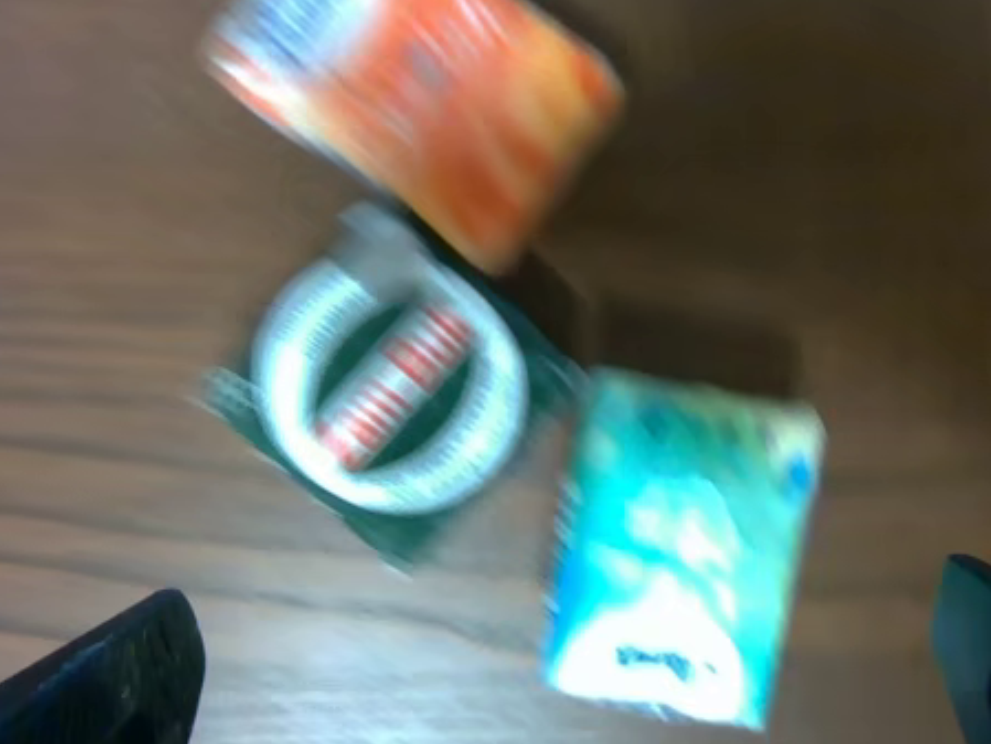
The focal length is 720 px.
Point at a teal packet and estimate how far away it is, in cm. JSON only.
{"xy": [676, 548], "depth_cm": 16.0}
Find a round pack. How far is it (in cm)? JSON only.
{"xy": [389, 387], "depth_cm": 15.9}
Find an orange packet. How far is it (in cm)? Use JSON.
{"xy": [427, 107], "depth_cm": 13.5}
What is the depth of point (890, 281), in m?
0.191
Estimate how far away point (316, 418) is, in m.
0.159
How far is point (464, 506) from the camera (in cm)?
16.3
